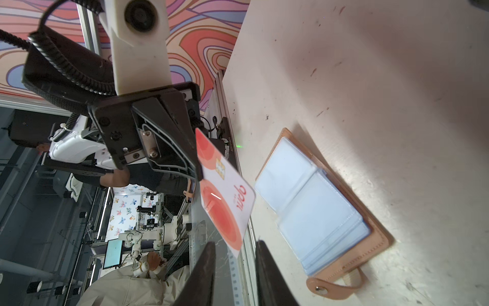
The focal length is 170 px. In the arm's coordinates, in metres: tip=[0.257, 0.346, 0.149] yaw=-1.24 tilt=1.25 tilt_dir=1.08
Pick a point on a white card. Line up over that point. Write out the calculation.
White card: at (227, 195)
Spot straight below the gripper: (364, 234)
Offset right in the picture ≈ 0.001 m
Offset up in the picture ≈ 0.027 m
Picture right, in the arm's axes = (cos(yaw), sin(yaw)) = (cos(-1.24), sin(-1.24)) = (0.325, -0.946)
Picture up, in the arm's axes = (-sin(yaw), cos(yaw)) = (0.946, 0.325)
Move = offset right * picture right + offset up * picture up = 0.001 * (0.325, -0.946) + 0.027 * (0.946, 0.325) = (0.026, 0.008) m
Target = tip + move = (0.257, 0.346) + (0.026, 0.008) = (0.283, 0.354) m
Length of the move = sqrt(0.026^2 + 0.008^2) = 0.027 m
Lined up to begin with (within 0.02 m)? 0.027 >= 0.02, so no
